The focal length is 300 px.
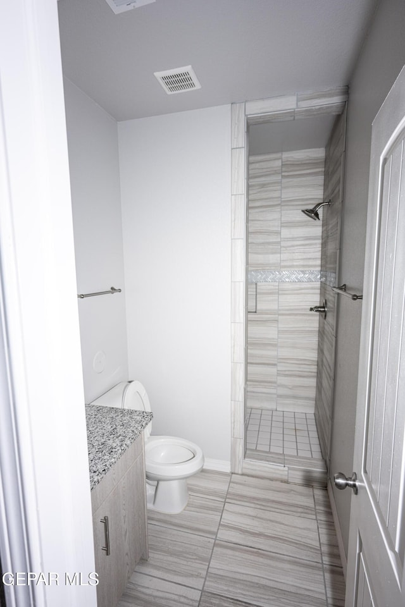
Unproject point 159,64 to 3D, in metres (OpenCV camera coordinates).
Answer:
(-0.22, -1.24, 1.57)

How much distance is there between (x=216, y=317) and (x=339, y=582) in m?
1.54

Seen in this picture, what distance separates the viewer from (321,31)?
4.42 ft

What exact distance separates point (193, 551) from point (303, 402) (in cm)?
186

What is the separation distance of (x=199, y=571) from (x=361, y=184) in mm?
2044

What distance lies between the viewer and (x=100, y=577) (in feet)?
3.75

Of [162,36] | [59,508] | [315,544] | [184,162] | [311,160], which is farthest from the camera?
[311,160]

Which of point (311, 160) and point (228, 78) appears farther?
point (311, 160)

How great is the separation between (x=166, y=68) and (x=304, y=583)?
269 cm

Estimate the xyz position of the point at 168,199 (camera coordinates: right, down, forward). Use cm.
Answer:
(-24, -74, 216)

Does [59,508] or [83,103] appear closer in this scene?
[59,508]

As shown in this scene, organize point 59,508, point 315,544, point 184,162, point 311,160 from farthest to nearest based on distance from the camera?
point 311,160 → point 184,162 → point 315,544 → point 59,508

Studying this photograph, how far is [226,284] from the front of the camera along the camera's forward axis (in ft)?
6.95

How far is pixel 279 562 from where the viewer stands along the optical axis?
1.57 meters

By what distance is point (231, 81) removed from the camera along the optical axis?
68.0 inches

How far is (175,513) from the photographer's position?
1.90 metres

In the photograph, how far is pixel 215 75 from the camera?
166 cm

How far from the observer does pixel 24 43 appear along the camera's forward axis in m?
0.49

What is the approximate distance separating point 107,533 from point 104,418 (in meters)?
0.46

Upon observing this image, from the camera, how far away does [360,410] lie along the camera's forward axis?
90 centimetres

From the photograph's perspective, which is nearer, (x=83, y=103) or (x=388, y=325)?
(x=388, y=325)

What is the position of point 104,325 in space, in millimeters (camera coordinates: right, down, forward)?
(-670, 149, 2064)

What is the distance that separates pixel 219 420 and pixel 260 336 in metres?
1.16
